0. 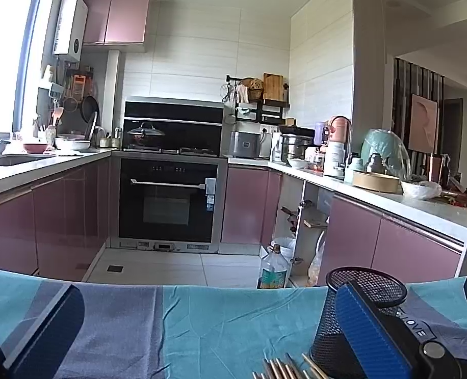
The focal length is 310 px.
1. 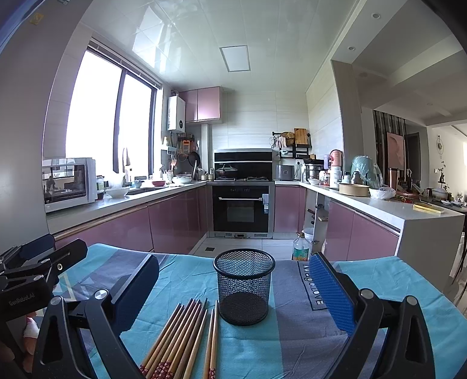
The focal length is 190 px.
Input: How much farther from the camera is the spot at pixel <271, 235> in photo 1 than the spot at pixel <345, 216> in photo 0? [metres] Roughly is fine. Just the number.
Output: 1.1
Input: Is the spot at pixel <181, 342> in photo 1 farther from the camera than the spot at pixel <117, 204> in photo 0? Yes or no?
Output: No.
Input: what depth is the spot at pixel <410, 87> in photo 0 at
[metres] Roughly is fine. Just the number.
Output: 3.2
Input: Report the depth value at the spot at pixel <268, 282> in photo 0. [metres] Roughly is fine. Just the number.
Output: 1.8
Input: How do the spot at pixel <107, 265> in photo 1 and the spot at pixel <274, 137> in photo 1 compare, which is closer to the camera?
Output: spot at pixel <107, 265> in photo 1
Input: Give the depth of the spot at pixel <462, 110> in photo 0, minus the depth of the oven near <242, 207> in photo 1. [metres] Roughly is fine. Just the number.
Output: 1.1
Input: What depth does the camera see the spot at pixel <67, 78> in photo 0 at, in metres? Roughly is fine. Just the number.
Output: 2.3
